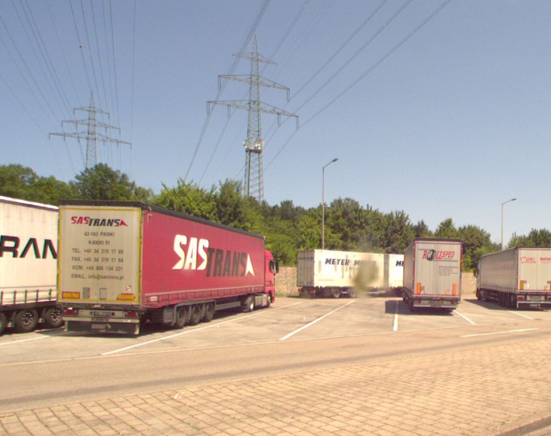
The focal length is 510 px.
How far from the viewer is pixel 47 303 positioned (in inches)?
738

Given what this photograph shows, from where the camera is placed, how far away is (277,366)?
9.91 metres

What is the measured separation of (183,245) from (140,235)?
2.81 meters

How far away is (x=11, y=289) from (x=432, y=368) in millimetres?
13671

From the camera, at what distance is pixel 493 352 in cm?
997

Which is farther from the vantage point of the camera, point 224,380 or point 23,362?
point 23,362

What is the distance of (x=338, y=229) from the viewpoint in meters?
56.1

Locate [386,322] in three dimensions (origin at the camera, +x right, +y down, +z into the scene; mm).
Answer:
(4834, 4394, 21248)

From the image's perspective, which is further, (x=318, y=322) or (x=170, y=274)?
(x=318, y=322)

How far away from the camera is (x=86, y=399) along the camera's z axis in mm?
6717

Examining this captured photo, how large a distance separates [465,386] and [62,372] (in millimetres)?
7593

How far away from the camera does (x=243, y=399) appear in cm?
648

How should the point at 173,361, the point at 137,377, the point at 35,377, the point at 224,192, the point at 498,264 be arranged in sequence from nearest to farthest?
the point at 137,377
the point at 35,377
the point at 173,361
the point at 498,264
the point at 224,192

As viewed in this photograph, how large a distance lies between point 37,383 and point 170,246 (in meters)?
9.10

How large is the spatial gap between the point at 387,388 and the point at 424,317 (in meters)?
18.6

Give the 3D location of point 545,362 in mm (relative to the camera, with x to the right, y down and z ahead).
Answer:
(4997, 2579, 8414)

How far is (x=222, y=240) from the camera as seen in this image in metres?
23.0

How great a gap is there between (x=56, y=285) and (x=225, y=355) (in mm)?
6646

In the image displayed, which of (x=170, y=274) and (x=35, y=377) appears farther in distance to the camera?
(x=170, y=274)

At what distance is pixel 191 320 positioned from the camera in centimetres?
1992

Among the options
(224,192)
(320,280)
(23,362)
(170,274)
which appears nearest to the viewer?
(23,362)

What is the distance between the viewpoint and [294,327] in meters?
19.3

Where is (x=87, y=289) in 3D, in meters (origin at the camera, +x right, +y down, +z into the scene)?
(-5.31, 2.17, 16.60)
